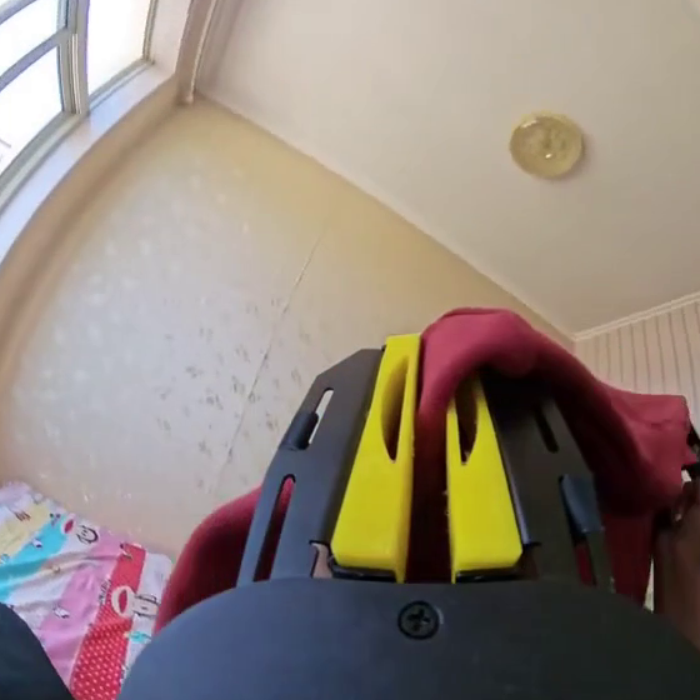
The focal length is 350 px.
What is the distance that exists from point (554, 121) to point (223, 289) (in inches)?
82.58

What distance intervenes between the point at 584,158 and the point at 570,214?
460 mm

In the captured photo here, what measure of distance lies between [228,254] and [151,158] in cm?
82.4

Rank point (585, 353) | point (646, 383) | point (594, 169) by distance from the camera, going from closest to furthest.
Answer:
point (594, 169) < point (646, 383) < point (585, 353)

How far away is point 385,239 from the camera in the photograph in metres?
2.440

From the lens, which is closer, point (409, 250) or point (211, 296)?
point (211, 296)

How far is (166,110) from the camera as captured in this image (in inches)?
75.78

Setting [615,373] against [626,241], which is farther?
[615,373]

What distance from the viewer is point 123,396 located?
156.9cm

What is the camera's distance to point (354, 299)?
221.9 centimetres

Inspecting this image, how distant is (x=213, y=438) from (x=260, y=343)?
0.553 meters

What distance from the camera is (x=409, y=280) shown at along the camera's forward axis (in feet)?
8.018

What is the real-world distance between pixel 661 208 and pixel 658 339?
1.339 m

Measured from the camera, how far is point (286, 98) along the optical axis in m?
2.031

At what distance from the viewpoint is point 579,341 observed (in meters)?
3.174

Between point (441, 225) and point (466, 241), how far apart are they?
0.246 metres

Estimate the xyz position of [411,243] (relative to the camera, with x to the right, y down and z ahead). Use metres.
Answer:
(0.441, -0.798, 2.536)

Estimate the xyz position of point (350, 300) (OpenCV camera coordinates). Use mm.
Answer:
(-1, -306, 2209)

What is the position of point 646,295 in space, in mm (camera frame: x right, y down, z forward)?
(2520, -482, 2292)

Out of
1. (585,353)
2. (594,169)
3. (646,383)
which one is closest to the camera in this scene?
(594,169)

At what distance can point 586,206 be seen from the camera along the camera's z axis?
1.908 metres

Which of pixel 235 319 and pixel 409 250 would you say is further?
pixel 409 250

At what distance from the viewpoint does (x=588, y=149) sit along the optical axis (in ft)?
5.188
